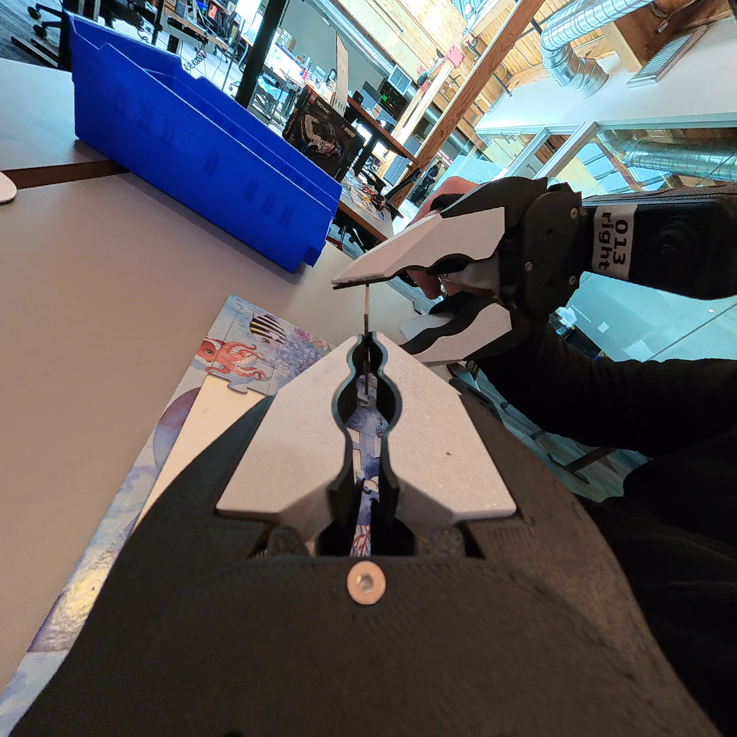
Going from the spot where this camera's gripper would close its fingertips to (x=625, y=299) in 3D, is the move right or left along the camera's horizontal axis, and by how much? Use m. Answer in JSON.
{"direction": "right", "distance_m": 2.947}

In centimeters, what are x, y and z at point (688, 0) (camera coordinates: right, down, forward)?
(264.9, -303.9, 255.7)

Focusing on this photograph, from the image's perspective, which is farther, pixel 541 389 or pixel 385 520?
pixel 541 389

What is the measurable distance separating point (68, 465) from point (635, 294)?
15.271 feet

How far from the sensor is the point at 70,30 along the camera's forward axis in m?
0.28

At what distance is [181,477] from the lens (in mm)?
71

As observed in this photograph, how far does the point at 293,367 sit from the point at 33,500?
189 millimetres

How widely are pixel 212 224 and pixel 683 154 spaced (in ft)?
14.77

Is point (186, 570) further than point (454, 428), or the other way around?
point (454, 428)

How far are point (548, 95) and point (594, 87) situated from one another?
0.96 m

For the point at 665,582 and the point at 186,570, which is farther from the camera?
the point at 665,582

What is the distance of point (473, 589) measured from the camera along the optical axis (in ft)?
0.16

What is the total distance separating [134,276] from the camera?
0.843ft

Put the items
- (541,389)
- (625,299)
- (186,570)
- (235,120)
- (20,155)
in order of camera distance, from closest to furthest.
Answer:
1. (186,570)
2. (20,155)
3. (541,389)
4. (235,120)
5. (625,299)

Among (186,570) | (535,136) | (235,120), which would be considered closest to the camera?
(186,570)

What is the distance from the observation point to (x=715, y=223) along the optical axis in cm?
12.3

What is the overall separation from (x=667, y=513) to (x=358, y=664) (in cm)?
43.9

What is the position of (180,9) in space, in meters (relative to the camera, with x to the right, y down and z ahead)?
(-1.286, -2.463, 2.121)

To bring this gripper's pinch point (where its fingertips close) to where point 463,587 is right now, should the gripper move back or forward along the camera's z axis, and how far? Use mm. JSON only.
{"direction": "back", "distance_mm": 103}

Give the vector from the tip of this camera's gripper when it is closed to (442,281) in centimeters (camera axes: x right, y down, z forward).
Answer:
(5.6, -5.1, 8.3)

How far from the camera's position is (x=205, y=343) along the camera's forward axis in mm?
254

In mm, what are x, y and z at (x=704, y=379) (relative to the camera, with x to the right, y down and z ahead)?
(376, 13, 346)

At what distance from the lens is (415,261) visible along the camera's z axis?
159 mm

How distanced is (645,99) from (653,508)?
162.49 inches

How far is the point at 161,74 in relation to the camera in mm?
418

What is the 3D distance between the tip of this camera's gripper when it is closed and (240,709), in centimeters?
12.8

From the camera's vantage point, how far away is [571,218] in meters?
0.18
